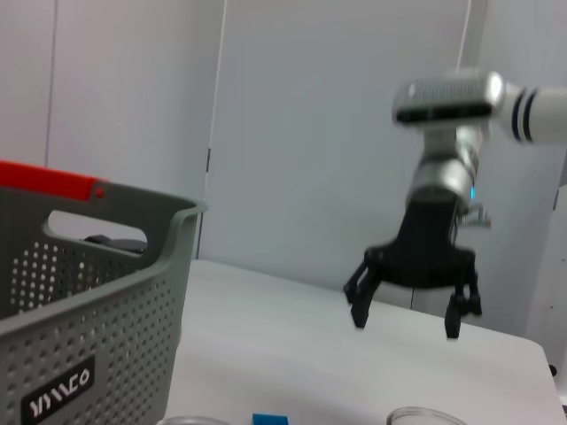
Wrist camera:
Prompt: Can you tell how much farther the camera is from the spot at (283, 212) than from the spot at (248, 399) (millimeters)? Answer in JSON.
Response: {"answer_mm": 424}

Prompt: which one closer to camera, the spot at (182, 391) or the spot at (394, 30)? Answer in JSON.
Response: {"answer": "spot at (182, 391)"}

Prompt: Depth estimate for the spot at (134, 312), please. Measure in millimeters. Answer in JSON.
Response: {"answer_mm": 366}

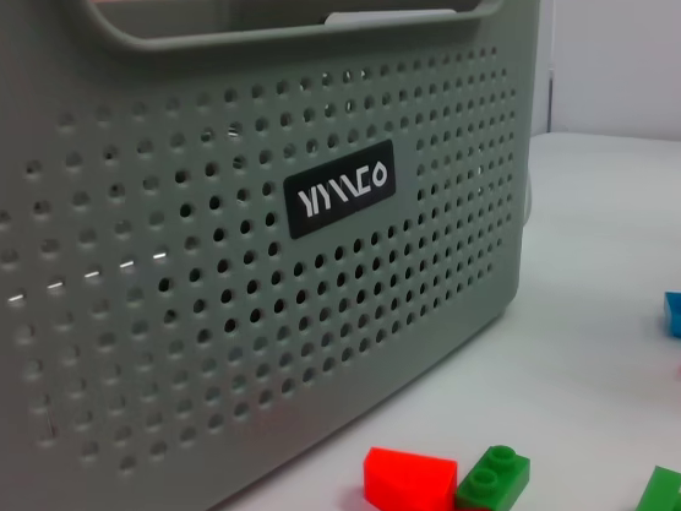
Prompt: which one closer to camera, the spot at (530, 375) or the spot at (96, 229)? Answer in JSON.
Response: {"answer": "spot at (96, 229)"}

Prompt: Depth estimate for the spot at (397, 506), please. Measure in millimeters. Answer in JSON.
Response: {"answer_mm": 252}

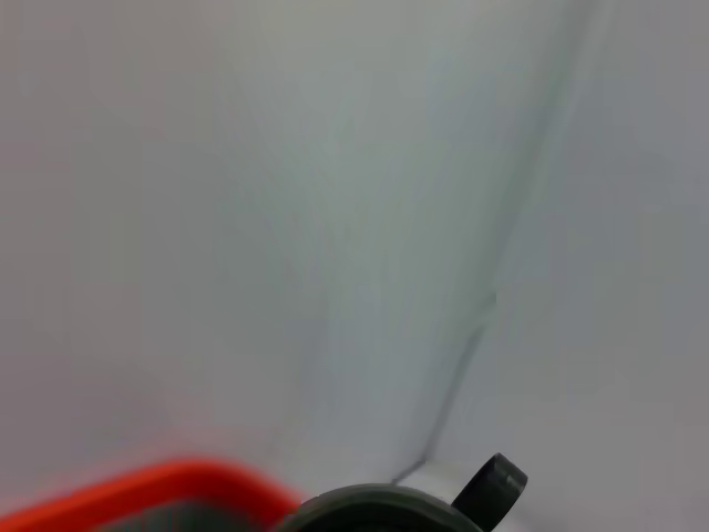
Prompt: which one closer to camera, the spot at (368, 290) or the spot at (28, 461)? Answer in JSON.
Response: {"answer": "spot at (28, 461)"}

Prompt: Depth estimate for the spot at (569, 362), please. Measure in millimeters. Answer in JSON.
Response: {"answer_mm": 769}

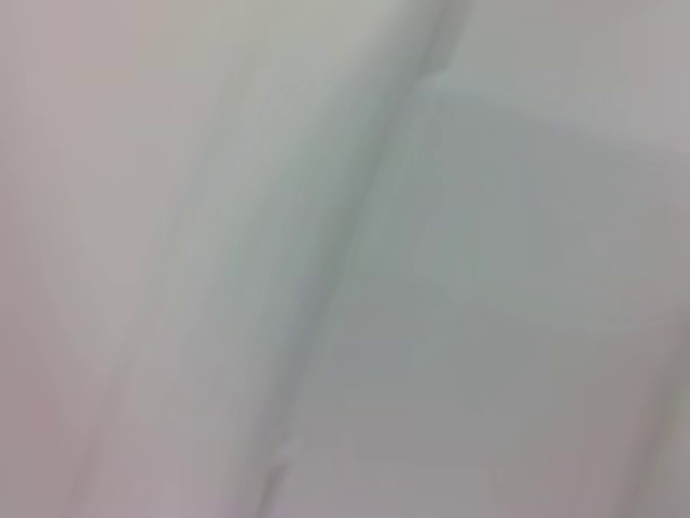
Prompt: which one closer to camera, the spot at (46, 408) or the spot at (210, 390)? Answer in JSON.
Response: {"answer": "spot at (46, 408)"}

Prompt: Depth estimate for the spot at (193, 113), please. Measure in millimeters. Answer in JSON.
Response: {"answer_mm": 452}

